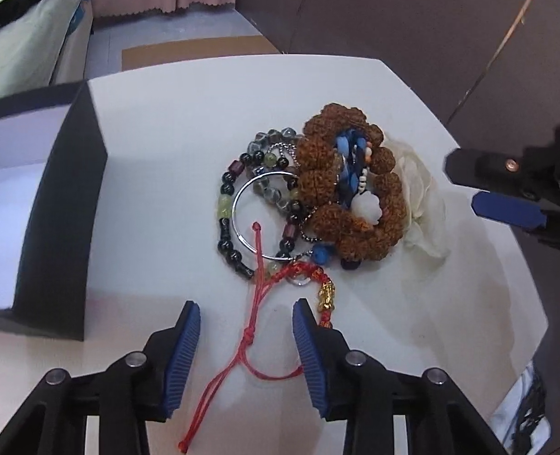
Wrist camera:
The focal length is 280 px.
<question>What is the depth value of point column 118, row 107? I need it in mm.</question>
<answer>174 mm.</answer>
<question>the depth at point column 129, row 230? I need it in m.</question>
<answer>0.135 m.</answer>
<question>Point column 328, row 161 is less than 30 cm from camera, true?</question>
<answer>Yes.</answer>
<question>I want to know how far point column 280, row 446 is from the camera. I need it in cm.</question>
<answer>10.2 cm.</answer>
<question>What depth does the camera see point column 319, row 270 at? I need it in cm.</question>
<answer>14.7 cm.</answer>
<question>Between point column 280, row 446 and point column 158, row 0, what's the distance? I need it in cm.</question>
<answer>173.3 cm.</answer>
